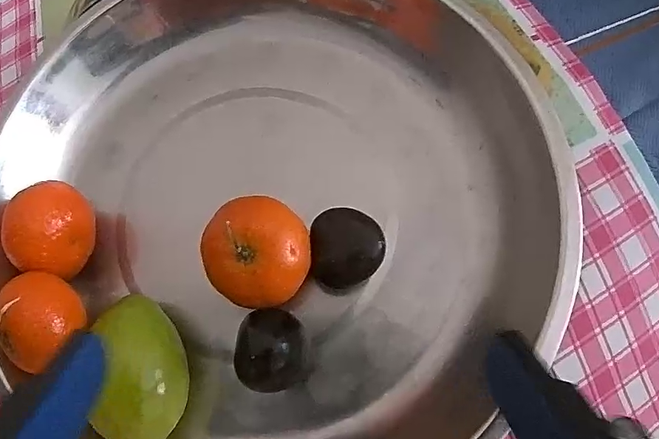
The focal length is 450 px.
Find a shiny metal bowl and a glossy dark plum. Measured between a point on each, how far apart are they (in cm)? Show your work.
Shiny metal bowl: pixel (312, 77), depth ~ 18.9 cm
Glossy dark plum: pixel (271, 344), depth ~ 13.2 cm
Offset across the image ~ 9.8 cm
Depth offset = 18.9 - 13.2 = 5.7 cm
Straight-line distance = sqrt(offset across the image**2 + depth offset**2) = sqrt(9.8**2 + 5.7**2) = 11.3 cm
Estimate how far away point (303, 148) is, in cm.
18.0
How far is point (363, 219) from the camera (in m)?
0.146
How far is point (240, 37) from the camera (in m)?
0.196
